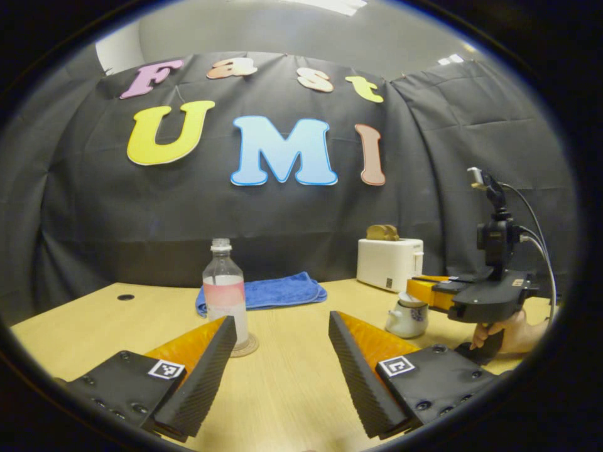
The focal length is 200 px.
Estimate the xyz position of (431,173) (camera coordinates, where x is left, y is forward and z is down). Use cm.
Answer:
(-48.6, 60.3, -21.7)

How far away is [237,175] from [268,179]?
6.9 cm

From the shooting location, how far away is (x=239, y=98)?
1.343 ft

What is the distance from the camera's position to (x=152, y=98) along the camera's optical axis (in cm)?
34.2

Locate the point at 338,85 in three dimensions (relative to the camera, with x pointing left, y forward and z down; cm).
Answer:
(-14.8, 51.7, -54.1)

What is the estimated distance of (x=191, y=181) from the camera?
14.66 inches

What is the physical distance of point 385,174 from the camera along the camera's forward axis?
0.532 meters

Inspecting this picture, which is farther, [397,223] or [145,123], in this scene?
[397,223]

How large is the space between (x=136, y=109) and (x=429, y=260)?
1060 millimetres

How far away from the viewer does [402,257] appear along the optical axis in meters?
0.356

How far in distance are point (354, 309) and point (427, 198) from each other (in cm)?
51.7

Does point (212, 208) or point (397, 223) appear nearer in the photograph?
point (212, 208)

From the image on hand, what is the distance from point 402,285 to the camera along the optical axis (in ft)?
1.141

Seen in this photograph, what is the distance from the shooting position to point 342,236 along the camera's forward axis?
47.5 cm

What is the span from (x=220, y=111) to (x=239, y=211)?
0.298 m

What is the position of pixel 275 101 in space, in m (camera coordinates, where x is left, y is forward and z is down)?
(0.057, 0.438, -0.380)

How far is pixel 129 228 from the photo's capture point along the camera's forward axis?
32.9 centimetres

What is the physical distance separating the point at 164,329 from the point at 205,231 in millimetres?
242

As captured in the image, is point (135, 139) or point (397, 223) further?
point (397, 223)

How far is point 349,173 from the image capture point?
0.488 meters

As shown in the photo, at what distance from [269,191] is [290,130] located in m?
0.185
